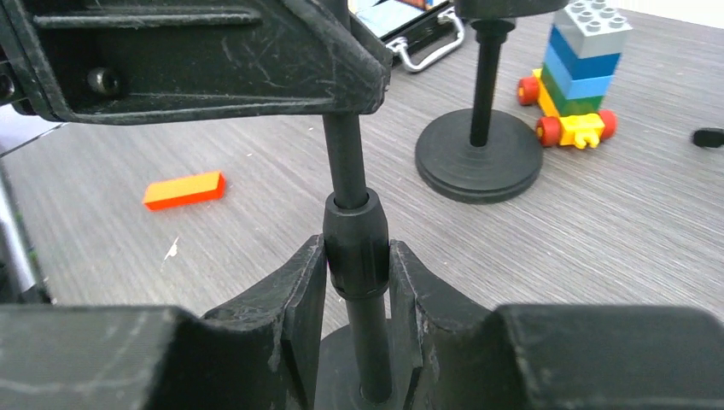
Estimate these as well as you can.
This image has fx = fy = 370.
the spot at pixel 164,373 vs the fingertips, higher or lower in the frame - Lower
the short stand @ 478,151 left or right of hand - Right
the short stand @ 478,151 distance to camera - 32.4cm
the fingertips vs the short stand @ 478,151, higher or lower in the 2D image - Lower
